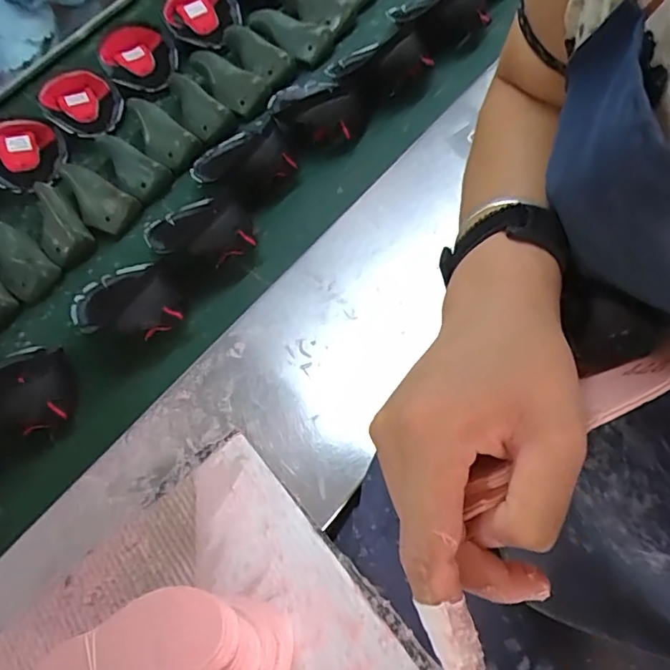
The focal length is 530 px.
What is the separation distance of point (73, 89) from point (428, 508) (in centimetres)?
102.6

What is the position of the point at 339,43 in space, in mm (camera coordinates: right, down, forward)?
(8, -506, 927)

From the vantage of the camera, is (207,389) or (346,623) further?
(207,389)

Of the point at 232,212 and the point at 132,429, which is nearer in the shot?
the point at 132,429

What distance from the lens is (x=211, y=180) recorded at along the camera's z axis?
2.391 feet

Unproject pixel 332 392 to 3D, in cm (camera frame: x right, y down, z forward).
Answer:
(-0.3, 6.1, 56.6)

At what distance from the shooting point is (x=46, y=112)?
2.991ft

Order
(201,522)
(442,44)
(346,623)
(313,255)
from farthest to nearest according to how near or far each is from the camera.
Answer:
(442,44), (313,255), (201,522), (346,623)

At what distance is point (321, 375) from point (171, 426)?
0.17m

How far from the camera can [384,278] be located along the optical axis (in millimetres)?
638

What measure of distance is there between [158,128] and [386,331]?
0.49m

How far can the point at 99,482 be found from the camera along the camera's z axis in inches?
22.40

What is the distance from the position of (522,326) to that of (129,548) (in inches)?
18.08

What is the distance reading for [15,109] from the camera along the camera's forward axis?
1047 mm

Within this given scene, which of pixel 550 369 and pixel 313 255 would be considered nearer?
pixel 550 369

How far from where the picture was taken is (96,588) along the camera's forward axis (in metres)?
0.51

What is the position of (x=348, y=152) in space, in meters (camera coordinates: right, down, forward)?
(0.020, -0.261, 0.764)

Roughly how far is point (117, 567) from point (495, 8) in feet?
3.02

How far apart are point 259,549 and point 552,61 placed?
44.1 cm

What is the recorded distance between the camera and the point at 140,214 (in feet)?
2.64

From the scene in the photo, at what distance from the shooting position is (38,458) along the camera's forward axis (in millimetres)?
640

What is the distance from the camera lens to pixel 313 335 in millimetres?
598

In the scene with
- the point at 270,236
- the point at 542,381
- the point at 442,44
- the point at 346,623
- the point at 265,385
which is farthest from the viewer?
the point at 442,44
